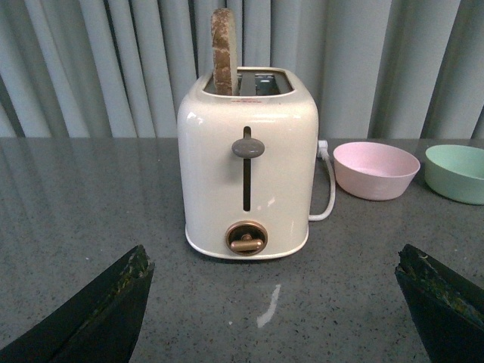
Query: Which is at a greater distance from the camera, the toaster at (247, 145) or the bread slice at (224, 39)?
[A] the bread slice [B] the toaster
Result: A
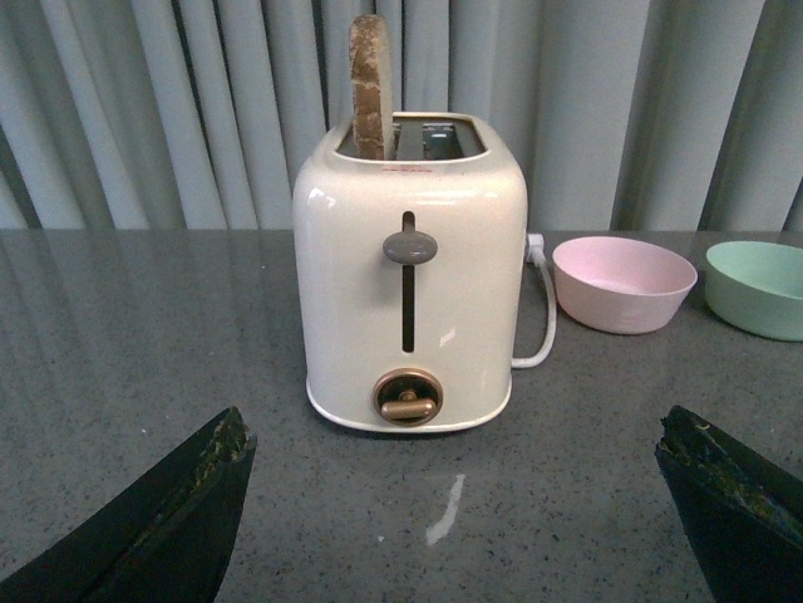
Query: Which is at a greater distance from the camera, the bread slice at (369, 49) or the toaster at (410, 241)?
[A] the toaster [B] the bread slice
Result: B
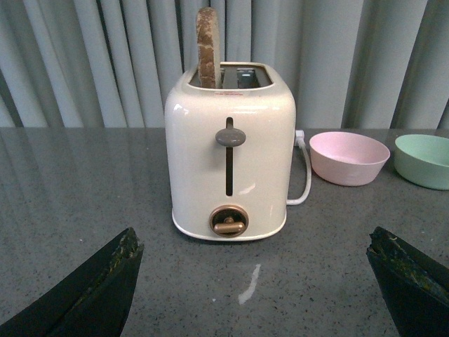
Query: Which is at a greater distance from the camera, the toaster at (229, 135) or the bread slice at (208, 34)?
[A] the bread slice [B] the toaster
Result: A
